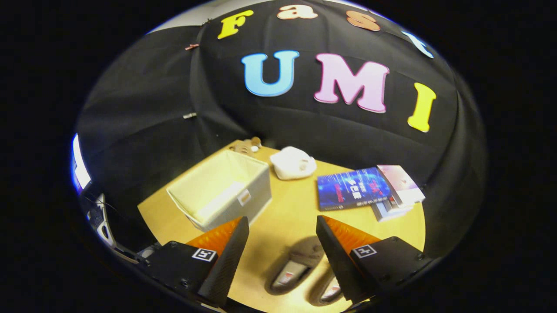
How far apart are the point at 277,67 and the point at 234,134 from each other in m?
0.575

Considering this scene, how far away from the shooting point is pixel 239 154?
451 mm

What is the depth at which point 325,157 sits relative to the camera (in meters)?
0.771

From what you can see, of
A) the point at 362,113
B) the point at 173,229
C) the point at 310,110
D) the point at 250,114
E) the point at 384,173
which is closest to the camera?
the point at 173,229

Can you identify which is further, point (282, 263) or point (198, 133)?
point (198, 133)

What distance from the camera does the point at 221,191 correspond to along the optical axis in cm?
50.5

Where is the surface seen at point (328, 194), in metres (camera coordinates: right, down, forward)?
(0.160, 0.126, 0.462)

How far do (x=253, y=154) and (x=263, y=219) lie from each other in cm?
38.7

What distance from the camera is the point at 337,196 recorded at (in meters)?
0.440

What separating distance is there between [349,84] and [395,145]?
42.2 centimetres

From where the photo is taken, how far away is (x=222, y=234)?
0.332 ft

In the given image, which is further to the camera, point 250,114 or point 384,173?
point 250,114

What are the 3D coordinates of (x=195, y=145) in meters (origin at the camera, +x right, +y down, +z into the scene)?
(-0.673, -0.145, 0.953)

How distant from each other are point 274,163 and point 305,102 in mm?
387

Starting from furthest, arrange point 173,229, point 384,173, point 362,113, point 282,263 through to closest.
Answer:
point 362,113
point 384,173
point 173,229
point 282,263

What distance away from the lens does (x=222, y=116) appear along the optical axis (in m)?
0.886

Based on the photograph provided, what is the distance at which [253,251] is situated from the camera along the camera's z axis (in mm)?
325

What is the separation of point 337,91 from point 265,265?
806 mm

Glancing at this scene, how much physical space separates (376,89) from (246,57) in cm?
71.1

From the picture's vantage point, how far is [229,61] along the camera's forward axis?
24.52 inches

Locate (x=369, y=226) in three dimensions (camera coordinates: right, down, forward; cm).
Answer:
(28.9, 24.5, 36.1)

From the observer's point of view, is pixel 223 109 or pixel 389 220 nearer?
pixel 389 220

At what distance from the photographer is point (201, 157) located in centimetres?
101.6
